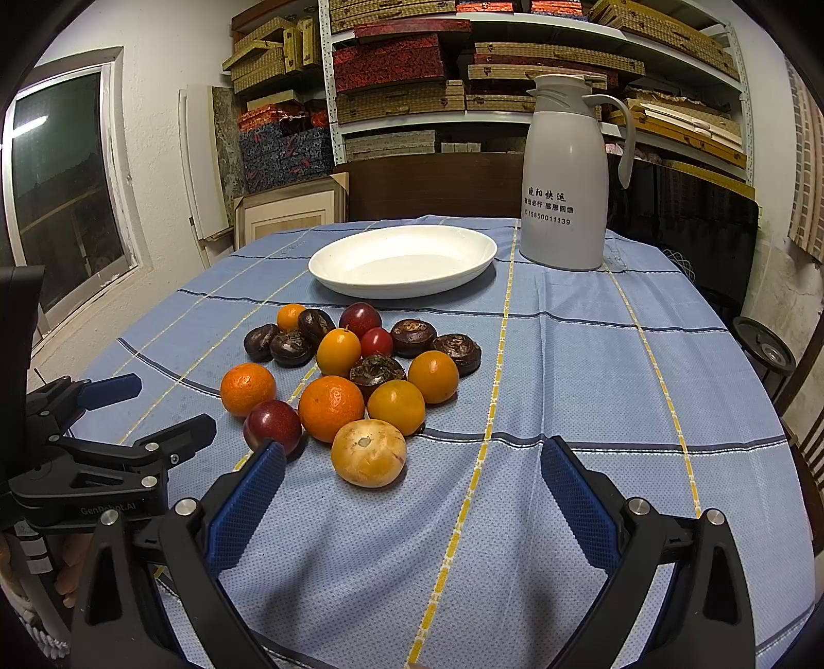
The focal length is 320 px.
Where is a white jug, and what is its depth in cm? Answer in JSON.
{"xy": [565, 193], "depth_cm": 35.7}
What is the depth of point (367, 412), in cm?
20.2
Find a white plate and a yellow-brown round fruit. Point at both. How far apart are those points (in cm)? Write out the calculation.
White plate: pixel (405, 261), depth ~ 46.5 cm
Yellow-brown round fruit: pixel (367, 454), depth ~ 16.3 cm
Offset in the image plane ~ 19.1 cm
Depth offset = 46.5 - 16.3 = 30.2 cm
Total distance = sqrt(offset in the image plane**2 + depth offset**2) = sqrt(19.1**2 + 30.2**2) = 35.7 cm
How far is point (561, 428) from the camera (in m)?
0.20
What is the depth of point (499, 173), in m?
1.04
